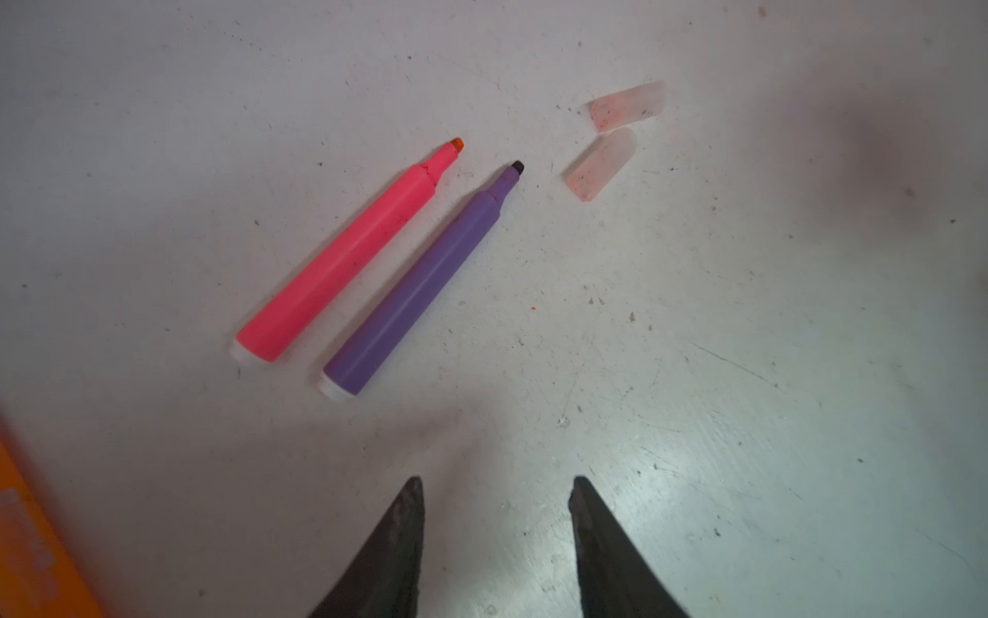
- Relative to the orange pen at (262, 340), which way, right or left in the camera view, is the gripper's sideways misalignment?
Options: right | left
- right
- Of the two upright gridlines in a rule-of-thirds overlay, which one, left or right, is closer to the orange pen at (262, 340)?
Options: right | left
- left
